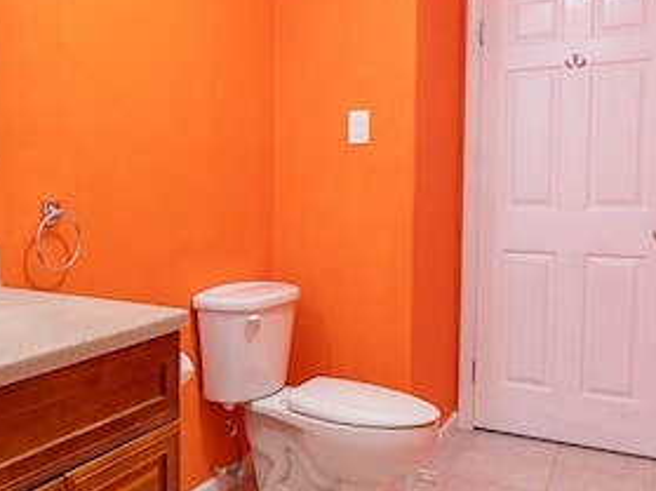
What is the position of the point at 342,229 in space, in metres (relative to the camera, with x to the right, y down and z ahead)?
(0.03, -0.06, 2.44)

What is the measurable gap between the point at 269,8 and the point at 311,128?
47 cm

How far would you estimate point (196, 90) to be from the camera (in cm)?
203

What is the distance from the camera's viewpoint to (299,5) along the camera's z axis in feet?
8.03

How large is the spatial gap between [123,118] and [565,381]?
6.94 feet

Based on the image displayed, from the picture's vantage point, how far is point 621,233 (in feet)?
9.13

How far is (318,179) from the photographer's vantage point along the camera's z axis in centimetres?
246

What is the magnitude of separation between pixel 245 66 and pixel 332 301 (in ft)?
2.97

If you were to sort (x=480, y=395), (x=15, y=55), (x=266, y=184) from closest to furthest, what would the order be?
(x=15, y=55)
(x=266, y=184)
(x=480, y=395)

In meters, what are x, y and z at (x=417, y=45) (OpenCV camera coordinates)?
(0.29, -0.69, 2.32)

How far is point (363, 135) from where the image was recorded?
2.38 m

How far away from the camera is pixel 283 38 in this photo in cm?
248

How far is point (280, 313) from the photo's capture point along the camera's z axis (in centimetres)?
218

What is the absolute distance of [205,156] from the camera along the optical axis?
208cm

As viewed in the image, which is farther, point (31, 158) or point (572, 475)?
point (572, 475)

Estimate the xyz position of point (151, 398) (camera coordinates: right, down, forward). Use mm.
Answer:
(-292, 248, 1052)

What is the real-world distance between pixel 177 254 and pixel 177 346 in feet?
2.87

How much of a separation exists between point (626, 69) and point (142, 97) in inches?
75.2

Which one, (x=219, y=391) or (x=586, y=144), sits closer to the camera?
(x=219, y=391)

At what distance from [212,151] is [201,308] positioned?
0.51 metres

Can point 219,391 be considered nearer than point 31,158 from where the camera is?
No

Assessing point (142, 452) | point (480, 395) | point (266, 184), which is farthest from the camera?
point (480, 395)

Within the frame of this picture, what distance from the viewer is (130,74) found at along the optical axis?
5.72 ft
